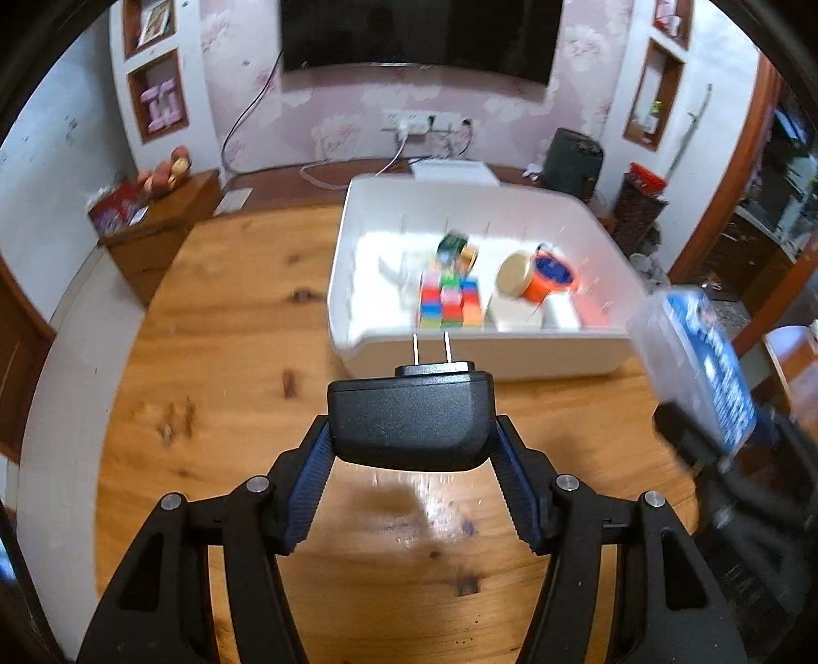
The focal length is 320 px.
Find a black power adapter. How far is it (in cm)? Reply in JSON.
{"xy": [427, 418], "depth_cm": 9.7}
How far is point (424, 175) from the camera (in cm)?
103.6
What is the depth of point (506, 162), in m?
1.258
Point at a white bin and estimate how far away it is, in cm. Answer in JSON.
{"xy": [390, 213], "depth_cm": 37.7}
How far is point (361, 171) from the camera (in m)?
1.122
